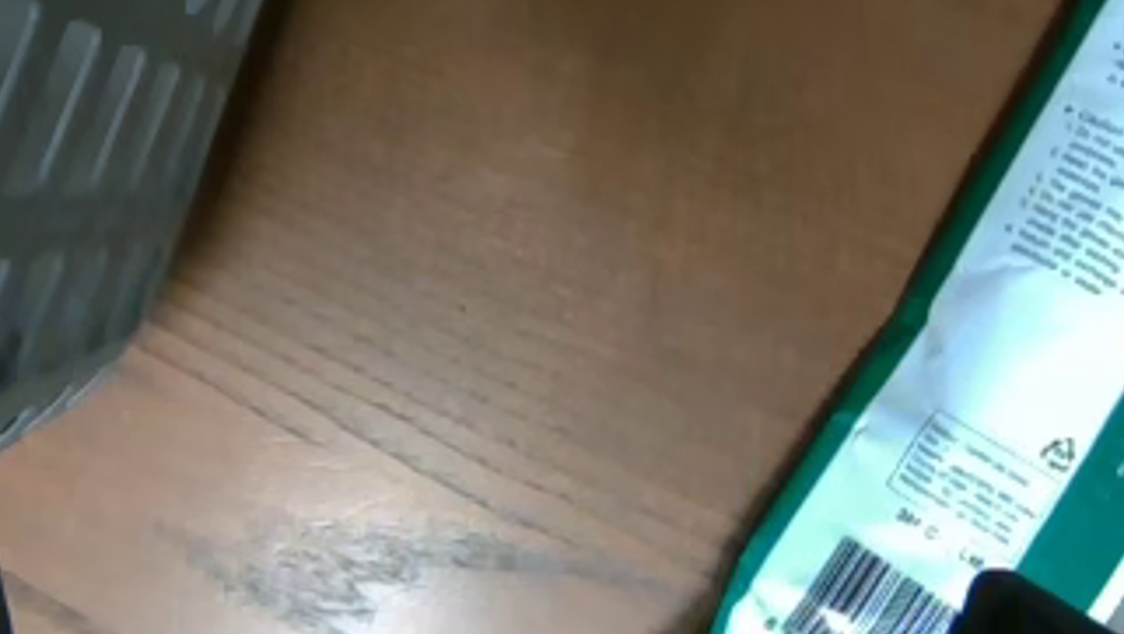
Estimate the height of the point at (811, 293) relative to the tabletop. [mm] about 0 mm
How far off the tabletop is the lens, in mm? about 297 mm
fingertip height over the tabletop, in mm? about 201 mm
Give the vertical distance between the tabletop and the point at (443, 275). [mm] about 0 mm
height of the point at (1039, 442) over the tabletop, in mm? about 19 mm
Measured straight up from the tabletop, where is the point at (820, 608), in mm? about 15 mm
